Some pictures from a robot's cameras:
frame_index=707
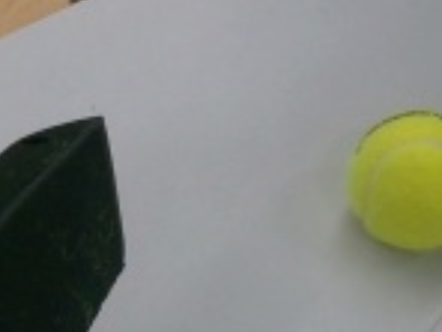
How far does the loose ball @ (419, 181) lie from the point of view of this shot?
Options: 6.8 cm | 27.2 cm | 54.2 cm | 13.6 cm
27.2 cm
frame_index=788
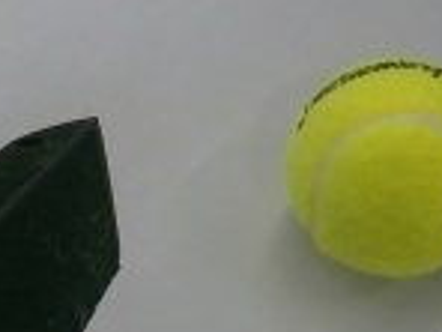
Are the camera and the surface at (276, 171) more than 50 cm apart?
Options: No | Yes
No
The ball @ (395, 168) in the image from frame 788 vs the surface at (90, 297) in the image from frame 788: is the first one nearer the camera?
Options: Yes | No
No
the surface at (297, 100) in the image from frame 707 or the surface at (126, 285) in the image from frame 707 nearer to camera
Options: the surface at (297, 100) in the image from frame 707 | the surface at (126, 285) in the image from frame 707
the surface at (126, 285) in the image from frame 707
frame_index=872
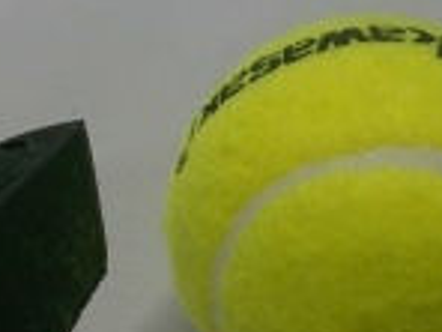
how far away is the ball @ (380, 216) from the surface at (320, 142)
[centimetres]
1.2 cm
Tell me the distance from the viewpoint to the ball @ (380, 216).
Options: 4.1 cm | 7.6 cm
7.6 cm
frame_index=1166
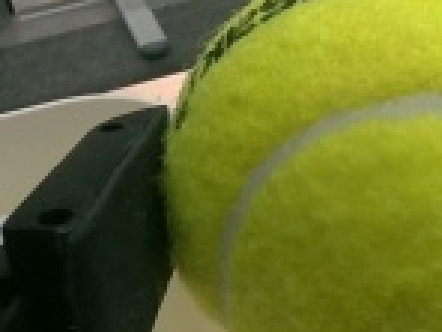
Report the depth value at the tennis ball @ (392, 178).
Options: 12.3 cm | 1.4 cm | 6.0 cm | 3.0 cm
6.0 cm
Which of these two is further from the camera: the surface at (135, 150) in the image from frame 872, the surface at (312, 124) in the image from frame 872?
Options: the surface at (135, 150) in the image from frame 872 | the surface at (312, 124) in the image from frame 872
the surface at (135, 150) in the image from frame 872
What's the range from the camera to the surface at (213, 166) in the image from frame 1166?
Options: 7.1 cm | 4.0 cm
7.1 cm
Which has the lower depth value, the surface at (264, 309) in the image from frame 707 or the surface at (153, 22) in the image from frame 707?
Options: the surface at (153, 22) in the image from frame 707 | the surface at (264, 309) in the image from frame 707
the surface at (264, 309) in the image from frame 707
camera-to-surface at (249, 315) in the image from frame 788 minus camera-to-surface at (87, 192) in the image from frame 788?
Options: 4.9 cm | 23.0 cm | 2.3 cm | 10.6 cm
10.6 cm
